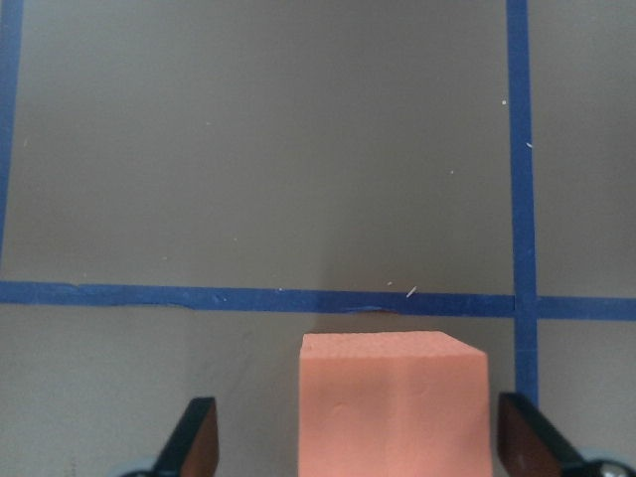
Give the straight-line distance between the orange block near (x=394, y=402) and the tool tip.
1.2 in
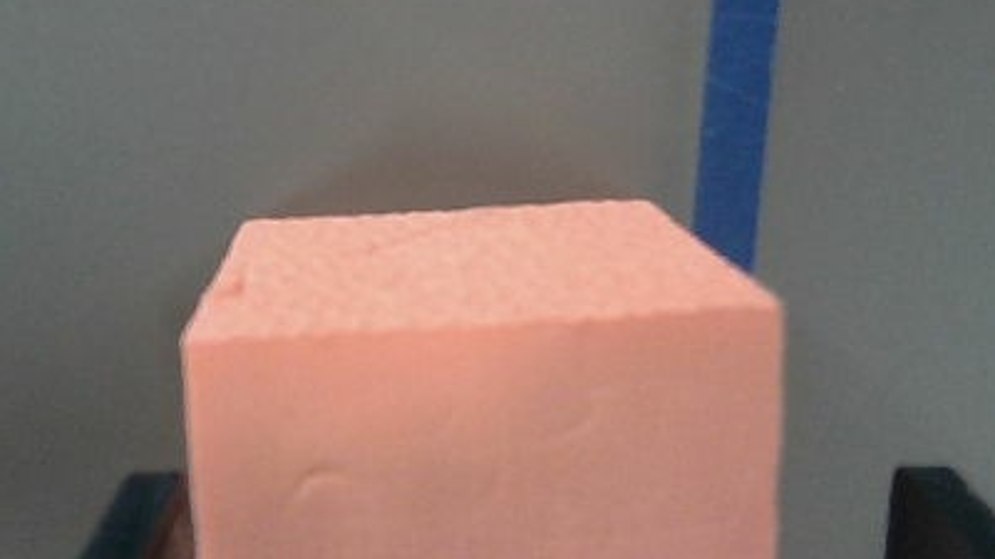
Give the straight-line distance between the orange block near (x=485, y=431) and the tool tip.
2.1 in
